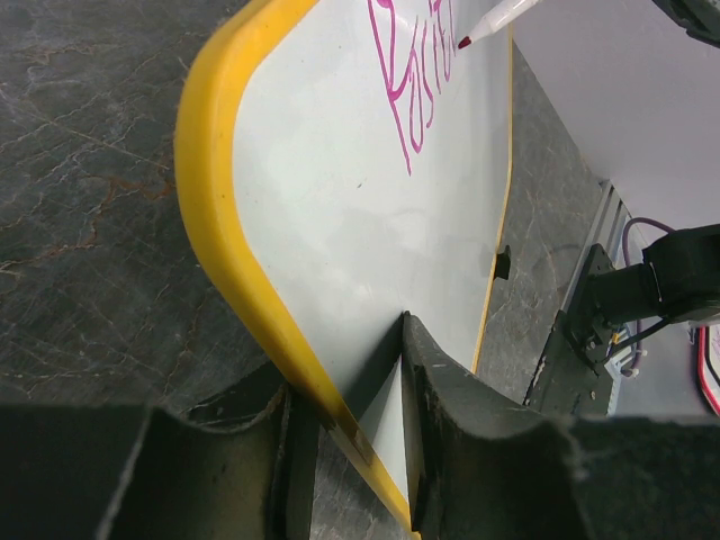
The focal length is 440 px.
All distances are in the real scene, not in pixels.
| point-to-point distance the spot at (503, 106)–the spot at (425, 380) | 12.1 inches. |
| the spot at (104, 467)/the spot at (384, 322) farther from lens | The spot at (384, 322). |
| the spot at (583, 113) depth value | 27.5 inches. |
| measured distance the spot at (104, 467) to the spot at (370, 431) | 4.0 inches. |
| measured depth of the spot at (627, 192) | 28.8 inches. |
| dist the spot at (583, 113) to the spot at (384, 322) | 28.1 inches. |
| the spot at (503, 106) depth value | 13.5 inches. |
